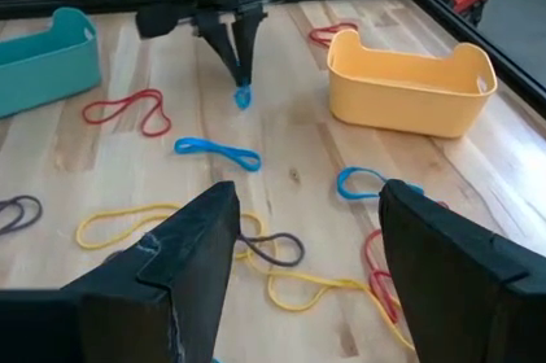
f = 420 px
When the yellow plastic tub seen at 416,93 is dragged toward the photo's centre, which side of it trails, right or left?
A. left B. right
B
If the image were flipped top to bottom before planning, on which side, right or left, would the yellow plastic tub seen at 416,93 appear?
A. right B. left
A
